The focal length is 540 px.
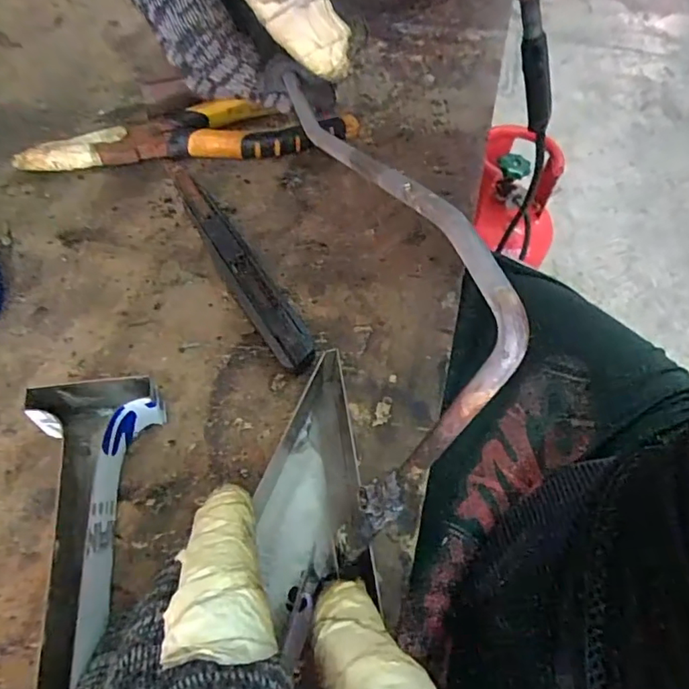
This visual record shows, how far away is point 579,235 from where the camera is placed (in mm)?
1404

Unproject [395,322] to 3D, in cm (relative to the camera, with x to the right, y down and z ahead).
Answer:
(2.4, -1.1, 26.1)

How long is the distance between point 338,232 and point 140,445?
150mm

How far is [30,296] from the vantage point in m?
0.26

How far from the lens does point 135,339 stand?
0.25m

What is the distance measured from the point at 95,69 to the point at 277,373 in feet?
0.90

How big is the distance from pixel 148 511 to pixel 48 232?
0.17 m

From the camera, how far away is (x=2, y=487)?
0.679ft

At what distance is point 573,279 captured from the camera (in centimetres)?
133.5

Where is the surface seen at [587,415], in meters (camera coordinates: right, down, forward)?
(0.187, 0.055, 0.418)

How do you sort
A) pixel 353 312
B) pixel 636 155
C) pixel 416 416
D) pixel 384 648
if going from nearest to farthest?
pixel 384 648 < pixel 416 416 < pixel 353 312 < pixel 636 155

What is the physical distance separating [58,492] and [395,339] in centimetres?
15.4

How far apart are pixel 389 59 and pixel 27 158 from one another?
25.2cm

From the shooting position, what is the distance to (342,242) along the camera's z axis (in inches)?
11.40

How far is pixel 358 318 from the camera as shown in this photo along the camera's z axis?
26.1cm

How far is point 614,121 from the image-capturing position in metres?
1.73

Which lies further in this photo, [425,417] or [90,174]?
[90,174]

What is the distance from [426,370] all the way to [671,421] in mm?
253

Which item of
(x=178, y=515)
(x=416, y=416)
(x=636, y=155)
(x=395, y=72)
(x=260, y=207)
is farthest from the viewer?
(x=636, y=155)

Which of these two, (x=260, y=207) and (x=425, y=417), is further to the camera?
(x=260, y=207)

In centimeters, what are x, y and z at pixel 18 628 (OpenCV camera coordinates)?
(-11.0, 9.6, 18.1)

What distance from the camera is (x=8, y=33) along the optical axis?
0.39 m
